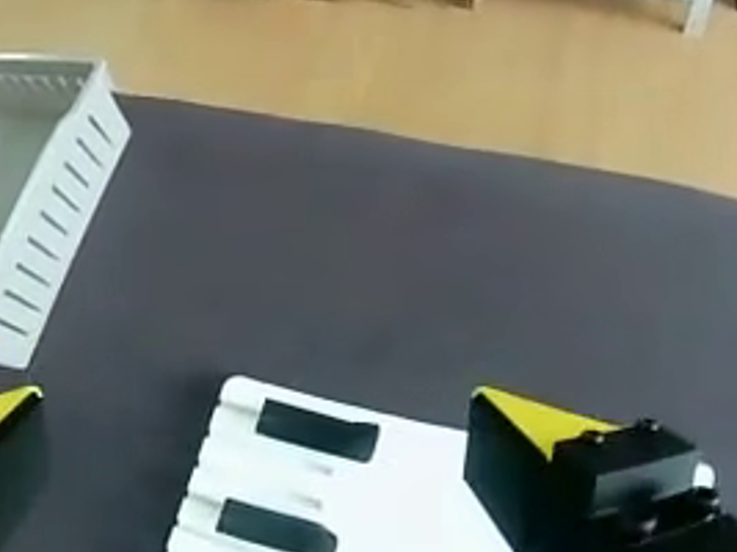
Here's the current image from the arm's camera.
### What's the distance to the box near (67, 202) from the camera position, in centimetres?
37.8

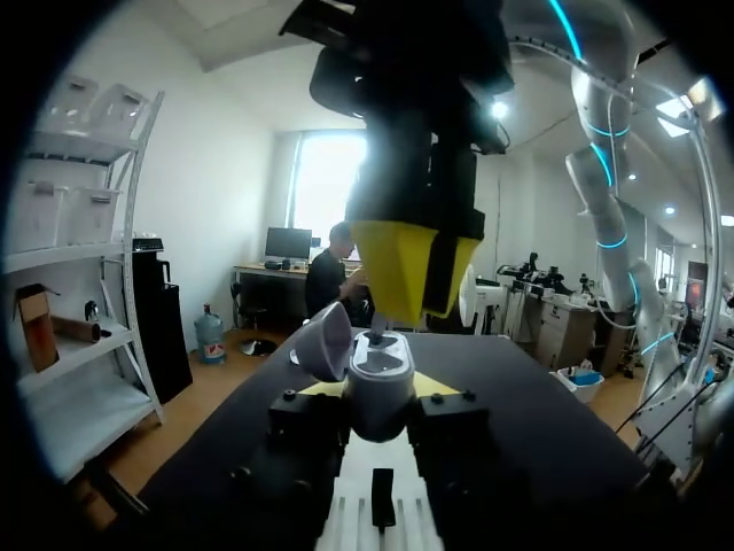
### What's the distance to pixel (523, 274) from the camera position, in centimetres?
208.8

